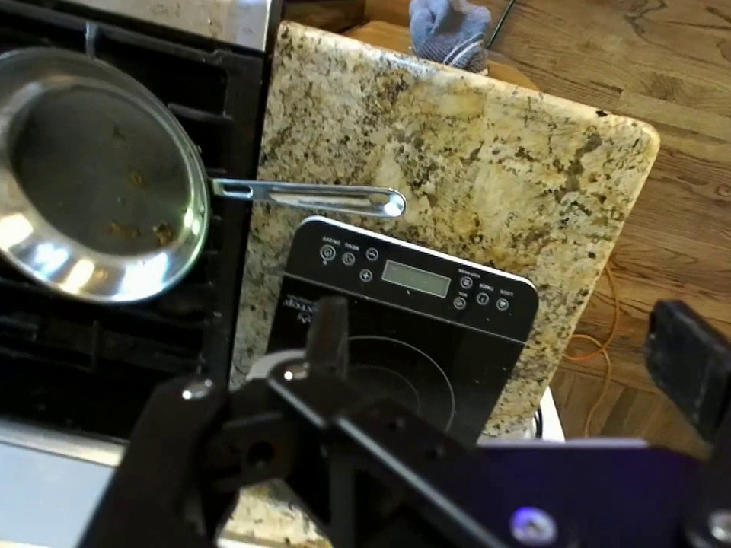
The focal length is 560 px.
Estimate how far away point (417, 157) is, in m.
0.625
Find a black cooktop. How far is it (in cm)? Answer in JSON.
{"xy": [29, 355], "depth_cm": 75.5}
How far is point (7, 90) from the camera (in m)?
0.552
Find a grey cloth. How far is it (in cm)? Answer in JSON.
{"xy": [455, 48], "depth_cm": 65.8}
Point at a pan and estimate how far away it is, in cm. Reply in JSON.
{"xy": [86, 187], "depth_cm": 62.0}
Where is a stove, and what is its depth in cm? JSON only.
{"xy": [442, 310], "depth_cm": 64.6}
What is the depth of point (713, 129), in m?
1.549
